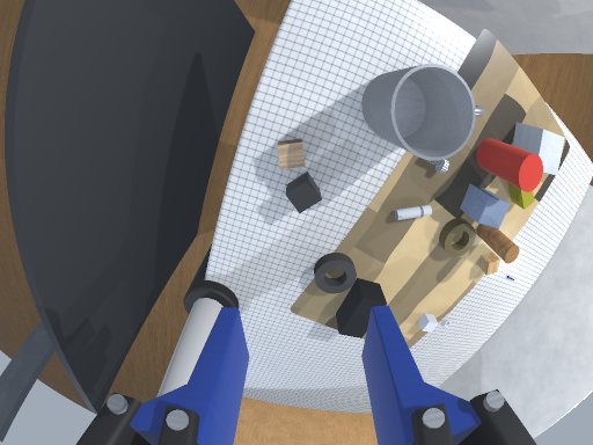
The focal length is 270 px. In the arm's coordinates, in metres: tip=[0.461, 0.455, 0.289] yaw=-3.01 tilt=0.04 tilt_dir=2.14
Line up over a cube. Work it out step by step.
Cube: pixel (291, 153)
Going straight down, the gripper lands at: (299, 160)
Offset right in the picture ≈ -0.009 m
Offset up in the picture ≈ 0.008 m
Picture right, in the arm's axes = (cos(yaw), sin(yaw)) = (cos(-3.01), sin(-3.01)) = (-0.991, -0.131)
Picture up, in the arm's axes = (-sin(yaw), cos(yaw)) = (0.131, -0.991)
Move = offset right × picture right + offset up × picture up = -0.009 × (-0.991, -0.131) + 0.008 × (0.131, -0.991) = (0.010, -0.007) m
Target = tip + move = (0.461, 0.455) + (0.010, -0.007) = (0.471, 0.448) m
Distance to move = √(0.010² + (-0.007)²) = 0.012 m
Lined up before the move (within 0.02 m)? 0.012 < 0.02, so yes
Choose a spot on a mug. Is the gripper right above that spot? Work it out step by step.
Mug: pixel (422, 110)
Going straight down, the gripper lands at: (299, 160)
Offset right in the picture ≈ 0.148 m
Offset up in the picture ≈ 0.060 m
Picture right, in the arm's axes = (cos(yaw), sin(yaw)) = (cos(-3.01), sin(-3.01)) = (-0.991, -0.131)
Picture up, in the arm's axes = (-sin(yaw), cos(yaw)) = (0.131, -0.991)
Move = offset right × picture right + offset up × picture up = 0.148 × (-0.991, -0.131) + 0.060 × (0.131, -0.991) = (-0.139, -0.079) m
Target = tip + move = (0.461, 0.455) + (-0.139, -0.079) = (0.322, 0.376) m
Distance to move = √((-0.139)² + (-0.079)²) = 0.160 m
Lined up (within 0.02 m)? 0.160 ≥ 0.02, so no
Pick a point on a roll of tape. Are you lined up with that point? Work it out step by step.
Roll of tape: pixel (338, 282)
Going straight down, the gripper lands at: (299, 160)
Offset right in the picture ≈ 0.054 m
Offset up in the picture ≈ -0.180 m
Picture right, in the arm's axes = (cos(yaw), sin(yaw)) = (cos(-3.01), sin(-3.01)) = (-0.991, -0.131)
Picture up, in the arm's axes = (-sin(yaw), cos(yaw)) = (0.131, -0.991)
Move = offset right × picture right + offset up × picture up = 0.054 × (-0.991, -0.131) + (-0.180) × (0.131, -0.991) = (-0.077, 0.171) m
Target = tip + move = (0.461, 0.455) + (-0.077, 0.171) = (0.384, 0.626) m
Distance to move = √((-0.077)² + 0.171²) = 0.188 m
Lined up (within 0.02 m)? 0.188 ≥ 0.02, so no
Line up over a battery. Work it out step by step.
Battery: pixel (412, 212)
Going straight down, the gripper lands at: (299, 160)
Offset right in the picture ≈ 0.146 m
Offset up in the picture ≈ -0.070 m
Picture right, in the arm's axes = (cos(yaw), sin(yaw)) = (cos(-3.01), sin(-3.01)) = (-0.991, -0.131)
Picture up, in the arm's axes = (-sin(yaw), cos(yaw)) = (0.131, -0.991)
Move = offset right × picture right + offset up × picture up = 0.146 × (-0.991, -0.131) + (-0.070) × (0.131, -0.991) = (-0.154, 0.050) m
Target = tip + move = (0.461, 0.455) + (-0.154, 0.050) = (0.307, 0.505) m
Distance to move = √((-0.154)² + 0.050²) = 0.162 m
Lined up before the move (within 0.02 m)? 0.162 ≥ 0.02, so no
